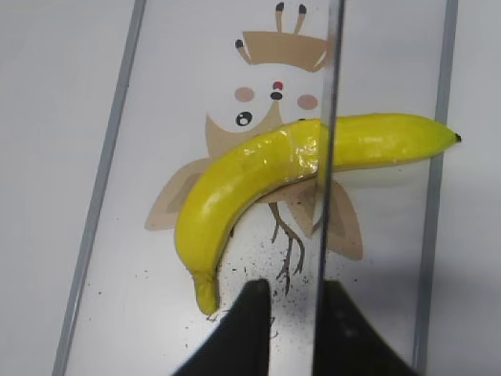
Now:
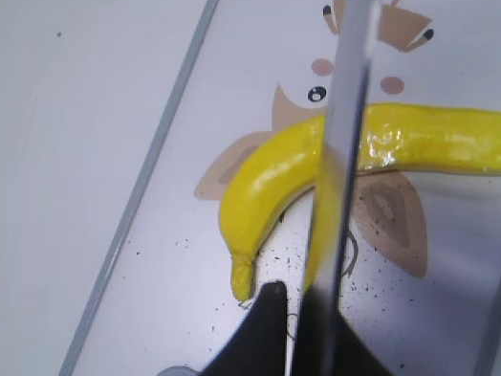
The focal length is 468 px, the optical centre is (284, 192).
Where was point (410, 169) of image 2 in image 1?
[335, 171]
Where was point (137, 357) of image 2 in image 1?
out of view
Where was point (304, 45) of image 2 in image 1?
[223, 76]
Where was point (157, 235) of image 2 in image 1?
[116, 272]
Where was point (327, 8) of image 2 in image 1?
[239, 41]
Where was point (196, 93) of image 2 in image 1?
[130, 133]
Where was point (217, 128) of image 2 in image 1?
[156, 163]
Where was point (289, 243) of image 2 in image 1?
[243, 254]
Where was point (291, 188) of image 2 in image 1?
[237, 205]
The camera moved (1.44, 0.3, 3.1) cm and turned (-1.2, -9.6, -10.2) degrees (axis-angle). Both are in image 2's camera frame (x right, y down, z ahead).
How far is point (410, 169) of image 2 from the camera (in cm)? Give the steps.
Match in image 1: (335, 171)
Lens distortion: small
Corrected for the turn = (335, 171) rotated by (1.2, 9.6, 10.2) degrees = (420, 177)
Parallax in x = 420 − 410 = 10 px
Pixels from centre = 420 − 284 = 136 px
Depth = (focal length × move right − pixels from centre × move ahead) / parallax = (468 × 1.44 − 136 × 3.1) / 10 = (673.92 − 421.6) / 10 = 252.32 / 10 = 25.2 cm
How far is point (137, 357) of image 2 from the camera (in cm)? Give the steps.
Match in image 1: out of view, so can't triangulate
Depth ≈ 27.0 cm
